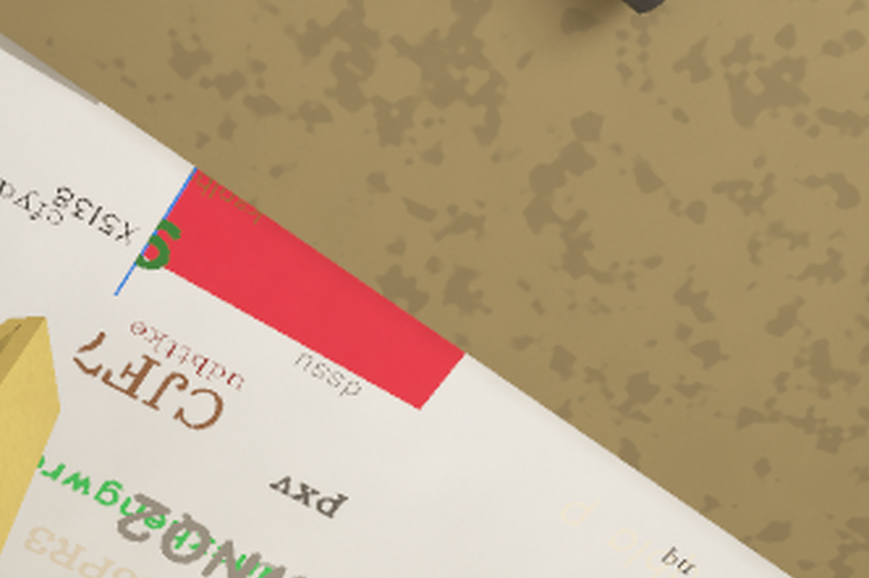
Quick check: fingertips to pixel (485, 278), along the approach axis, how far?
approximately 12.8 cm
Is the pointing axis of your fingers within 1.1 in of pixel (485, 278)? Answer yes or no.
no
